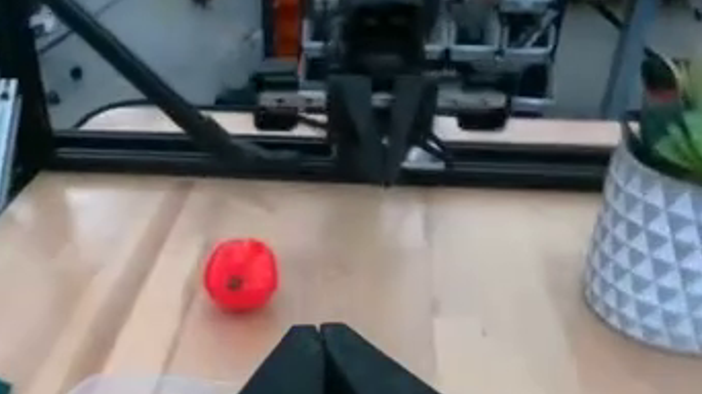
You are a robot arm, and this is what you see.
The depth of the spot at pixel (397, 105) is 45.2 cm.
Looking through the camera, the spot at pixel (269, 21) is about 246.3 cm away.
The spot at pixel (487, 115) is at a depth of 50.0 cm.
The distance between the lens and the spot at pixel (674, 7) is 404.4 cm.
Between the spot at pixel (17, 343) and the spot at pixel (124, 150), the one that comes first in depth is the spot at pixel (17, 343).
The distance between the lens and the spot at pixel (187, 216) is 62.8 cm.
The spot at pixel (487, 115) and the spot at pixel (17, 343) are 38.4 cm apart.
